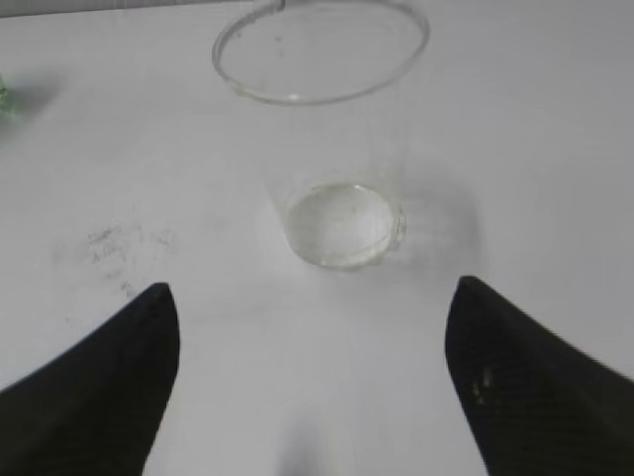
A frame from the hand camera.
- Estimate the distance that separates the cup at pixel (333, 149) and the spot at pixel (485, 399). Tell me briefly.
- About 9.1 cm, straight-line.
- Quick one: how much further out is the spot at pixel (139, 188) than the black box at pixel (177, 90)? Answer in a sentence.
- I'd need a view that shows the black box, and this one doesn't.
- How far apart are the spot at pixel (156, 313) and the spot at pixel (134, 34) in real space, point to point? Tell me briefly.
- ~36.1 cm
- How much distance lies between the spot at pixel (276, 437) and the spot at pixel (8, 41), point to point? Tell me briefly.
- approx 42.0 cm
